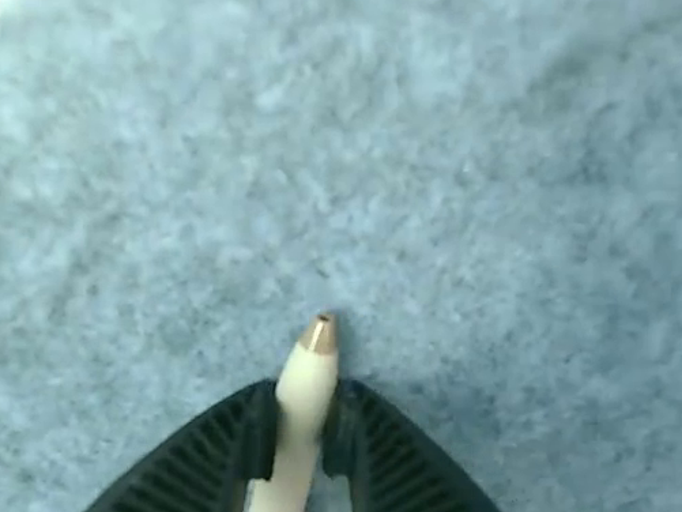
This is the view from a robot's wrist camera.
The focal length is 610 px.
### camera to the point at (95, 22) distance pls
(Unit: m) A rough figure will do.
~0.09 meters.

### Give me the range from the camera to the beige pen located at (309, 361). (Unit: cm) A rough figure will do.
~11 centimeters.

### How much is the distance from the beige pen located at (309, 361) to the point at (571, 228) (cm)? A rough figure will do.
~5 centimeters.

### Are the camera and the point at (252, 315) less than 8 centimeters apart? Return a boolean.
False

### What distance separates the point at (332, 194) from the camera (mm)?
~105 millimeters.

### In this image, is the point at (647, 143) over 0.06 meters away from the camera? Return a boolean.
True

